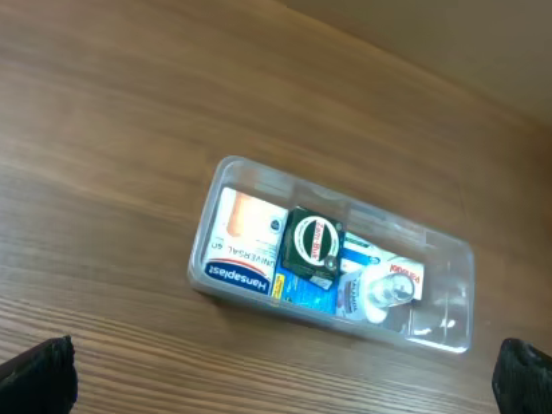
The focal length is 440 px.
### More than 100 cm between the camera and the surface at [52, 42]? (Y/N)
N

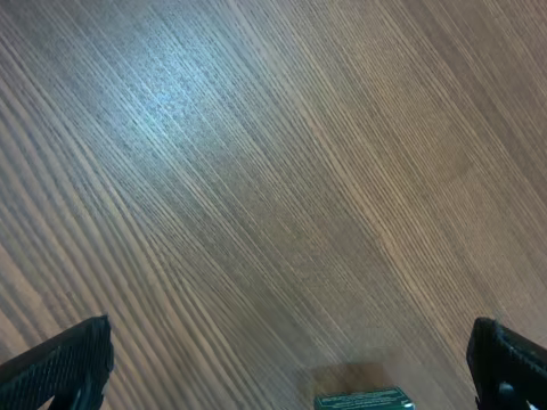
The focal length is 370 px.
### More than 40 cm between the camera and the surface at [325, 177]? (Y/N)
N

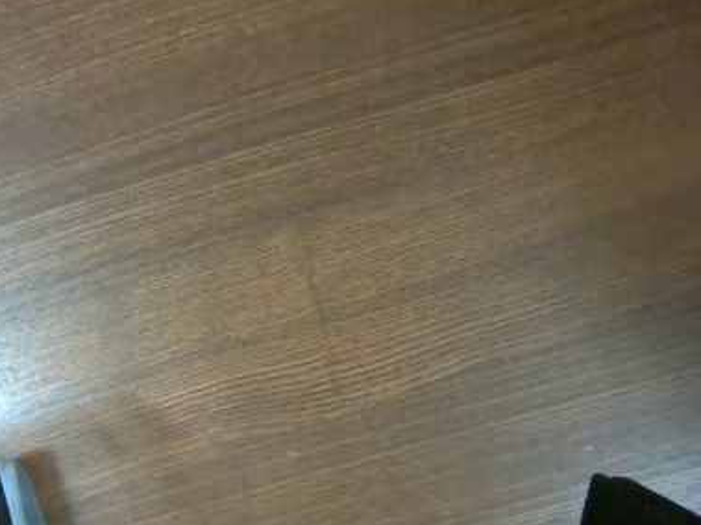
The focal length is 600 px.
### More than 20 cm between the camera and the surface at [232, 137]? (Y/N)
Y

